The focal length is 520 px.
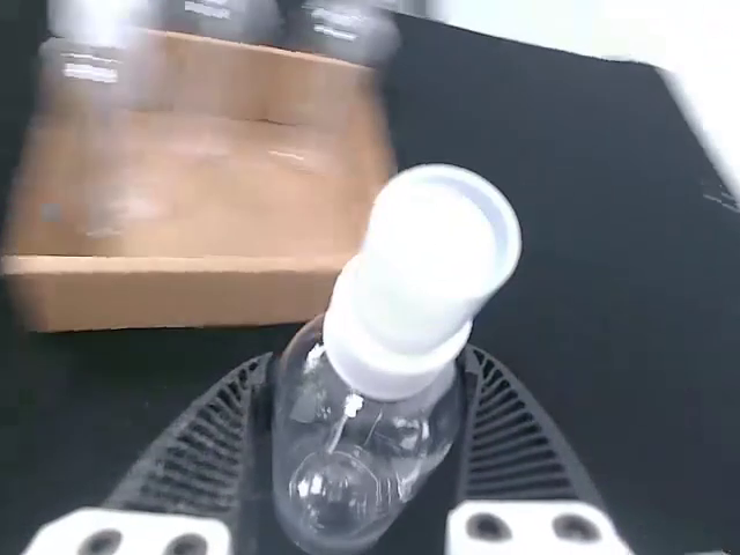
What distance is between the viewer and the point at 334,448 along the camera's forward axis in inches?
4.55

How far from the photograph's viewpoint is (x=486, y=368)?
0.118 m

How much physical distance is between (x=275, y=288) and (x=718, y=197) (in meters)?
0.354

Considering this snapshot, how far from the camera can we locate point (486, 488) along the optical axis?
8.7 cm

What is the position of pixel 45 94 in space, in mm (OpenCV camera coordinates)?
(-178, -99, 294)

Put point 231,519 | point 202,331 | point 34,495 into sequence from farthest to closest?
point 202,331, point 34,495, point 231,519

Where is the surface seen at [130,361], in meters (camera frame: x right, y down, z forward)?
(-0.105, 0.040, 0.238)

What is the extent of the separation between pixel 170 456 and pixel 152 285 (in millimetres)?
149

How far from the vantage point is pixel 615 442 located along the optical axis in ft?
0.903

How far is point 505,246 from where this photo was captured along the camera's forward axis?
72 millimetres

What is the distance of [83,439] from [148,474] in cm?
15.1

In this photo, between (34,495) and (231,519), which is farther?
(34,495)

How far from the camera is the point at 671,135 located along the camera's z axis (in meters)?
0.426

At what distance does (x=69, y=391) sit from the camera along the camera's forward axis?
0.223 m

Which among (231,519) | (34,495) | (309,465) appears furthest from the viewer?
(34,495)

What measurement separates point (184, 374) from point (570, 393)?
198 millimetres

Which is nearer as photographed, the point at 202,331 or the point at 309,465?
the point at 309,465

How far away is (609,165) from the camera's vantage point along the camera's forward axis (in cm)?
38.3

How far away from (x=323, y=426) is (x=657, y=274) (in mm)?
305

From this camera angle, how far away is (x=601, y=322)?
31.1 cm

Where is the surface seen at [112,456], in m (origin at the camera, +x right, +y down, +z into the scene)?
(-0.101, 0.074, 0.213)

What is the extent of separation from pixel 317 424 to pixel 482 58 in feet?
1.195

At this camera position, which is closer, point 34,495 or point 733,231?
point 34,495
